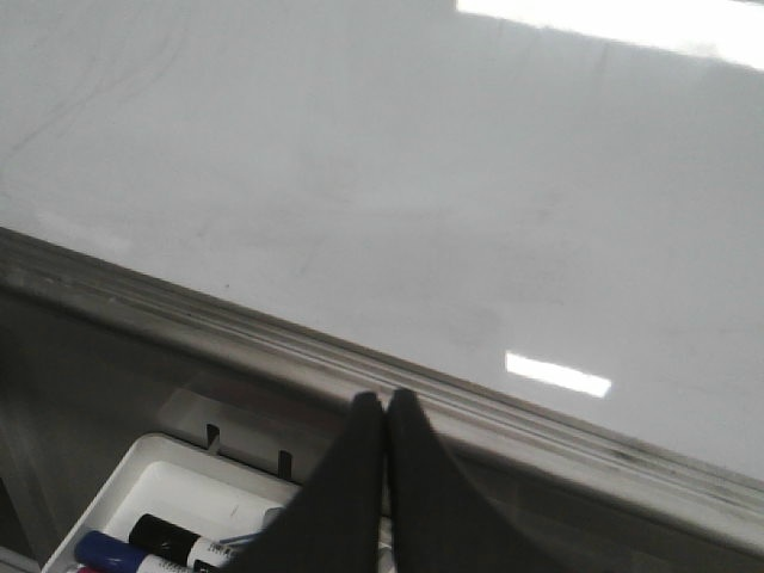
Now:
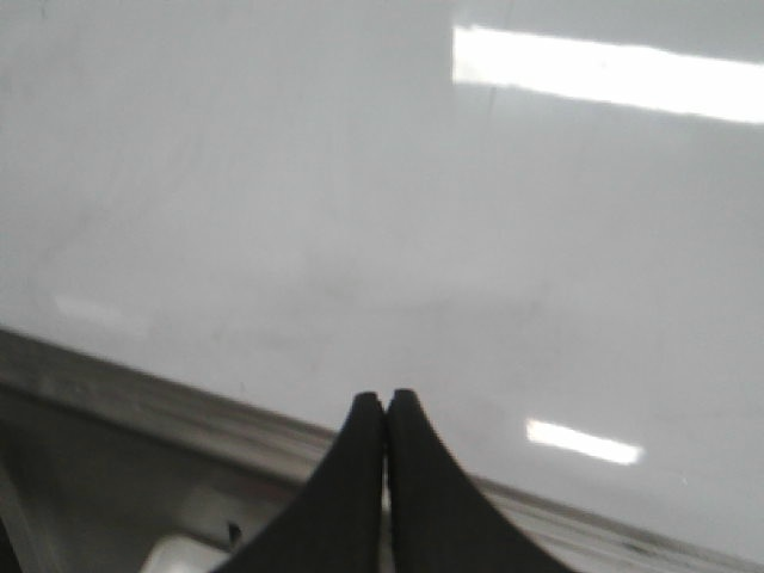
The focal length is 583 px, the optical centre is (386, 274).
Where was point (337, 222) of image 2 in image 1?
[331, 112]
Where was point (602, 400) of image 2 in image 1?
[601, 310]
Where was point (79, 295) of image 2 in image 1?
[48, 181]
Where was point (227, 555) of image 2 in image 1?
[208, 457]
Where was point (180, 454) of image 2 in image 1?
[160, 351]
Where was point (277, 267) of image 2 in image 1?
[264, 159]
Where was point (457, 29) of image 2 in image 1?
out of view
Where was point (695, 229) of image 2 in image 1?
[715, 134]
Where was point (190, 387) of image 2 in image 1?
[170, 283]
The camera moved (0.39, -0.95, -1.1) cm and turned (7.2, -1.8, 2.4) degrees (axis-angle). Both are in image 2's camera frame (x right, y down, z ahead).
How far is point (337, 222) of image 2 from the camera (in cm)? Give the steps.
Same point in image 1: (331, 112)
Lens distortion: small
Without the rotation = (331, 112) rotated by (-7.2, 1.8, -2.4) degrees = (346, 191)
Parallax in y = 191 - 222 = -31 px
Pixels from centre = 191 - 274 = -83 px
Depth = (focal length × move down - pixels from centre × move ahead) / parallax = (583 × (-0.95) - (-83) × (-1.1)) / (-31) = (-553.85 - 91.3) / (-31) = -645.15 / (-31) = 20.8 cm
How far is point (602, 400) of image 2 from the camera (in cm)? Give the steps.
Same point in image 1: (601, 310)
Lens distortion: small
Without the rotation = (601, 310) rotated by (-7.2, 1.8, -2.4) degrees = (628, 376)
Parallax in x = 628 - 602 = 26 px
Pixels from centre = 628 - 386 = 242 px
Depth = (focal length × move right - pixels from centre × move ahead) / parallax = (583 × 0.39 - 242 × (-1.1)) / 26 = (227.37 - (-266.2)) / 26 = 493.57 / 26 = 19.0 cm
